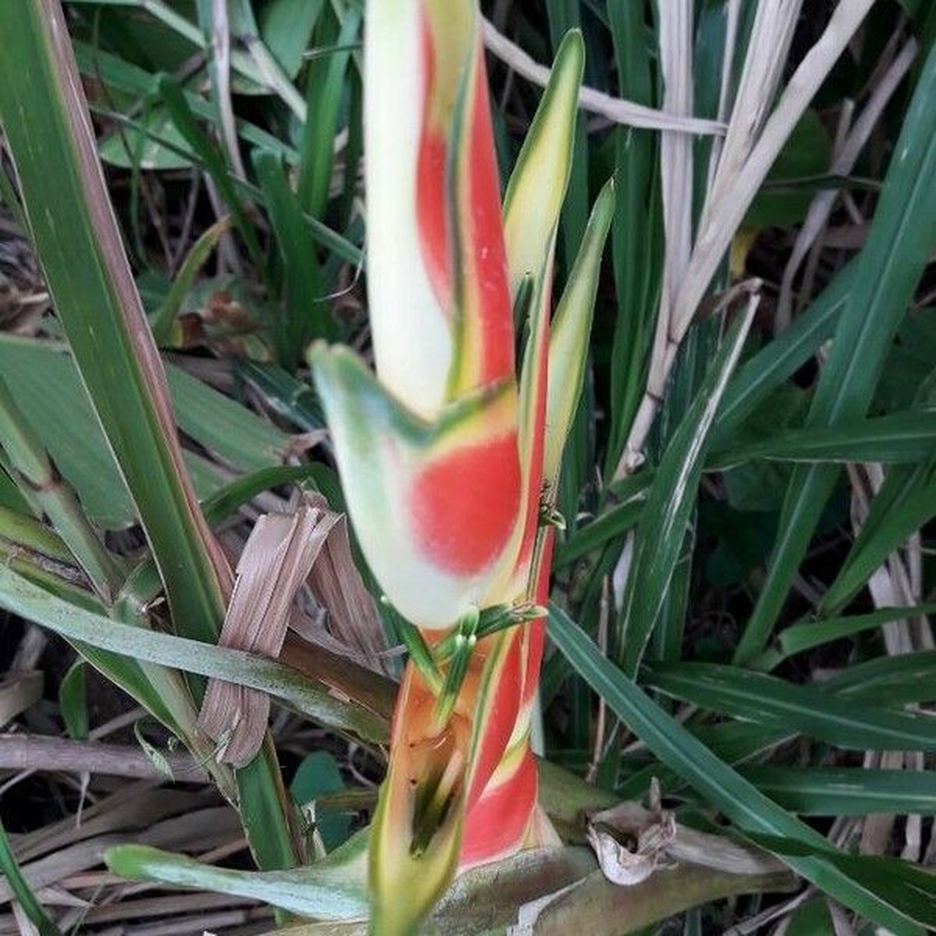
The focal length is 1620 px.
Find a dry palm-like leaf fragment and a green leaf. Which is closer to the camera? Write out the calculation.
Dry palm-like leaf fragment: pixel (261, 620), depth ≈ 65.8 cm
Green leaf: pixel (724, 783), depth ≈ 80.3 cm
Comparison: 65.8 < 80.3
Closer to the camera: dry palm-like leaf fragment
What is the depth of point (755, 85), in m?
0.82
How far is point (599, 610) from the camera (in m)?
0.95
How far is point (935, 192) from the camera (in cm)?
82.1
